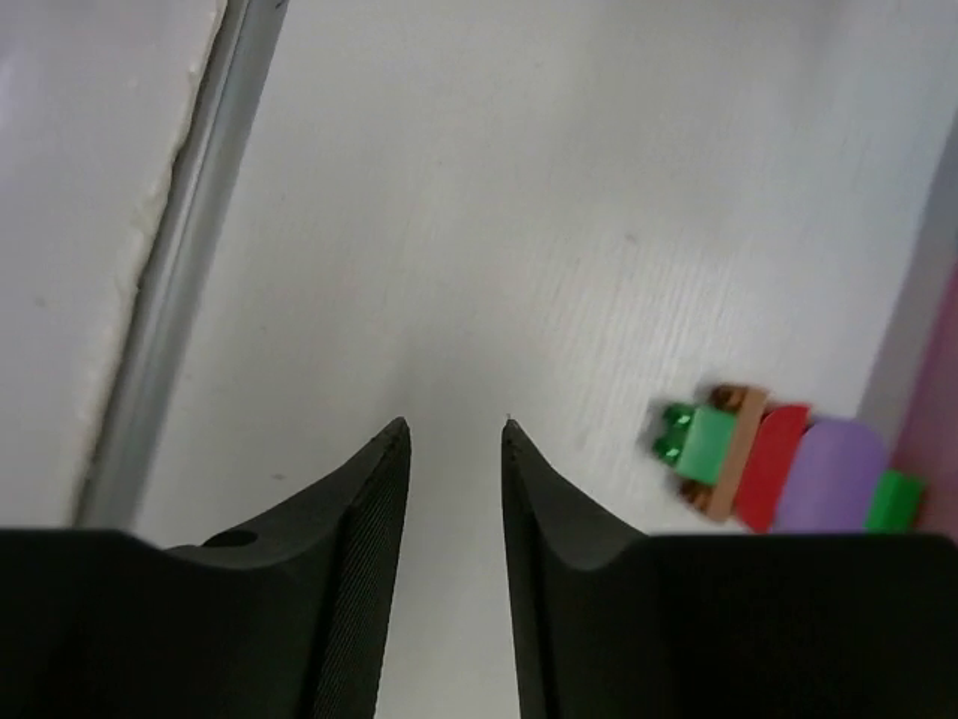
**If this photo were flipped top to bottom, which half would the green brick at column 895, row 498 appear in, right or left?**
right

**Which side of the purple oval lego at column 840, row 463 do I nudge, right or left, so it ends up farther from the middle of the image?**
left

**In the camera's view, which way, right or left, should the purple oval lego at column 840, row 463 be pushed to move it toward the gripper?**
left

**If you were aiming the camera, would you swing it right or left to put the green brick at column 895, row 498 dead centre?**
right

